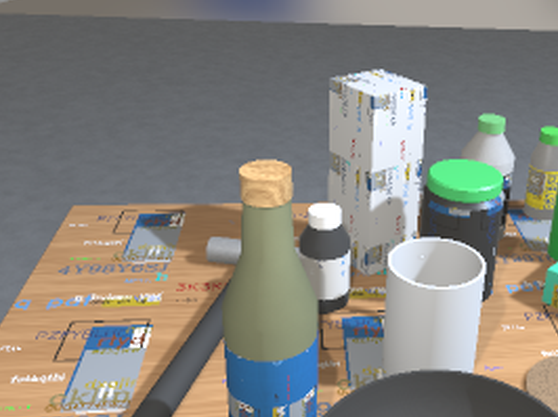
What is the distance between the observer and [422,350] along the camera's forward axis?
0.562m

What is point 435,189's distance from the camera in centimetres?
64.4

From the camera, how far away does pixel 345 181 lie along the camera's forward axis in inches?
28.87

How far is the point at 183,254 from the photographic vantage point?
79.9cm

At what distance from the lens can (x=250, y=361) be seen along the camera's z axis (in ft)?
1.482

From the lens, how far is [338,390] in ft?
1.937

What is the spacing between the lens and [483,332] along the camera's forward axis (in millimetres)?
649

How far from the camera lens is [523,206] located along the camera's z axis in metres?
0.880

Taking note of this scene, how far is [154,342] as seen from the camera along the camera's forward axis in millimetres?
662
